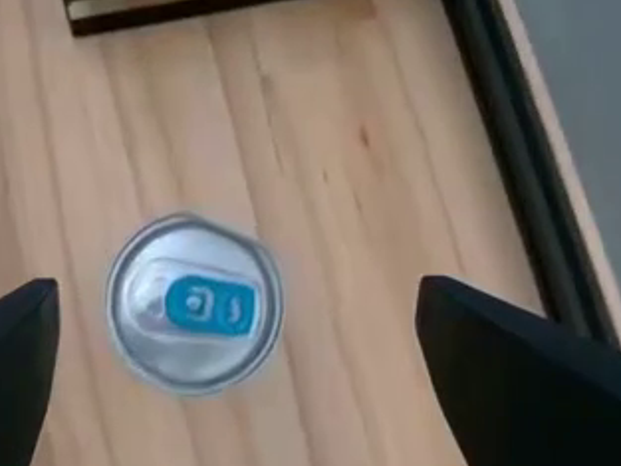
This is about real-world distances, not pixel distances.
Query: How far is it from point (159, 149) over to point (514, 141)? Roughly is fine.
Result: 18 cm
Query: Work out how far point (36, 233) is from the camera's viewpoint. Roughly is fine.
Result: 30 cm
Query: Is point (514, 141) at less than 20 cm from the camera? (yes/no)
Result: No
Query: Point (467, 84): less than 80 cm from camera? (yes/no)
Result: Yes
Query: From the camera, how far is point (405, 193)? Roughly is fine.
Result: 35 cm
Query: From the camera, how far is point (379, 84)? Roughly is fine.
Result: 36 cm
